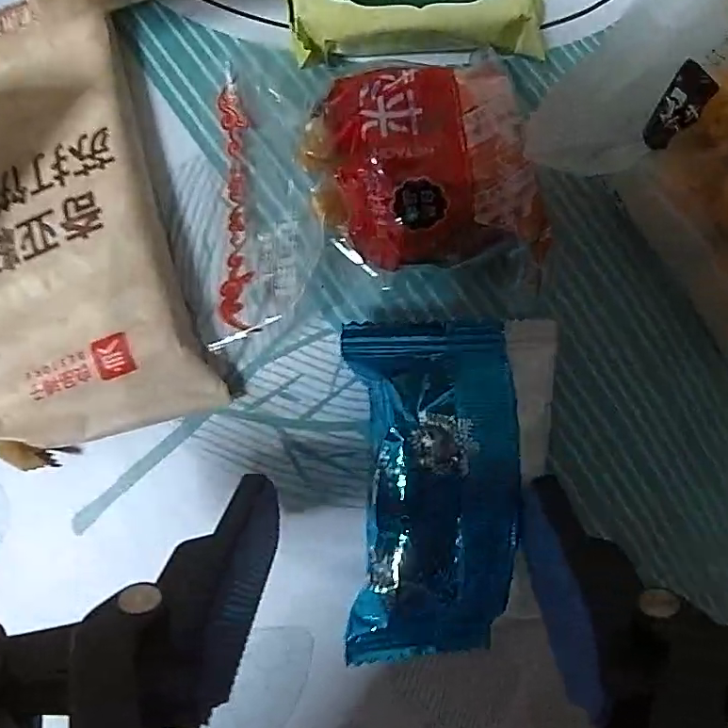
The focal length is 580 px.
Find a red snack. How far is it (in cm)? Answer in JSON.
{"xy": [423, 149], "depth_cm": 11.3}
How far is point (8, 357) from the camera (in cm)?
12.1
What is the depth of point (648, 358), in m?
0.153
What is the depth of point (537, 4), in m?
0.142
